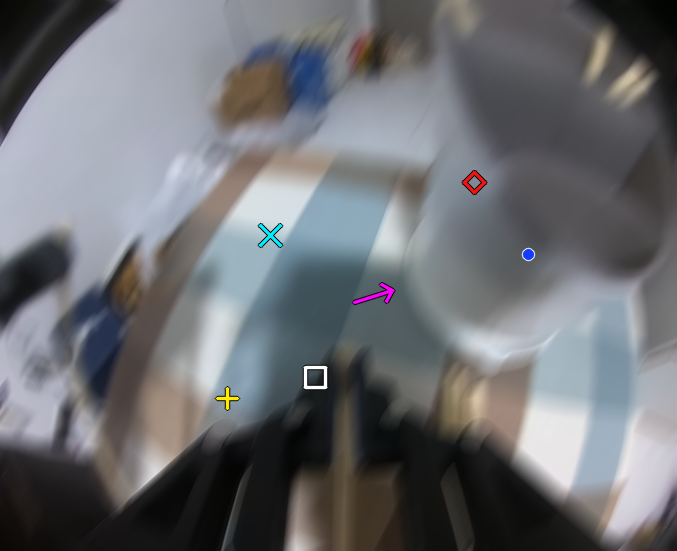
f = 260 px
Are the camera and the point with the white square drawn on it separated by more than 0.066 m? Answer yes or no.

yes

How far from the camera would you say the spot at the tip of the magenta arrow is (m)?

0.158 m

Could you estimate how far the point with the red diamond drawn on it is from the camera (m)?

0.060 m

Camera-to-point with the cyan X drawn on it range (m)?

0.182 m

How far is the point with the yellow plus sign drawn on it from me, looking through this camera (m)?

0.135 m

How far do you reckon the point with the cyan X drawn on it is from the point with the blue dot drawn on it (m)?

0.166 m

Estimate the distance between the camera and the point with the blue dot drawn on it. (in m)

0.058 m

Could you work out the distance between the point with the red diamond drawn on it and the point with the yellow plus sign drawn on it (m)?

0.159 m

